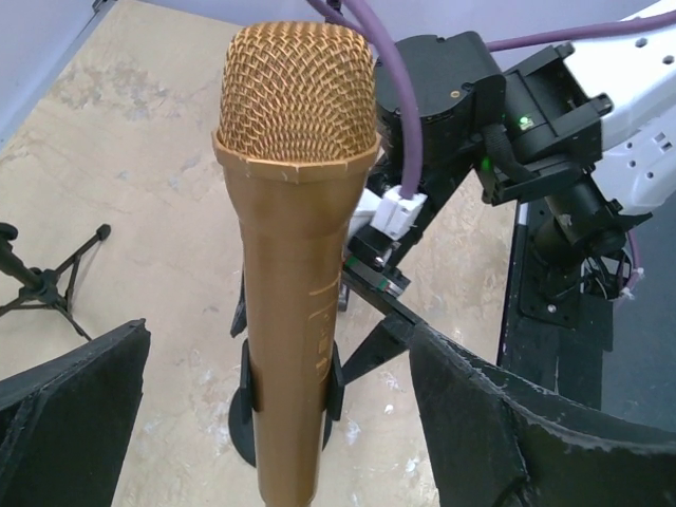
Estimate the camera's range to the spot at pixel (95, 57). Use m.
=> 0.684
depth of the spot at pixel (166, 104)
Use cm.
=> 65.5
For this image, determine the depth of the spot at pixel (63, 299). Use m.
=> 0.486
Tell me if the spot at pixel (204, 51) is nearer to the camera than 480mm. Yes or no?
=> no
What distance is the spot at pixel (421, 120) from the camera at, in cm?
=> 23.8
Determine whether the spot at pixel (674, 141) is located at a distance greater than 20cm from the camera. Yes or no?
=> yes
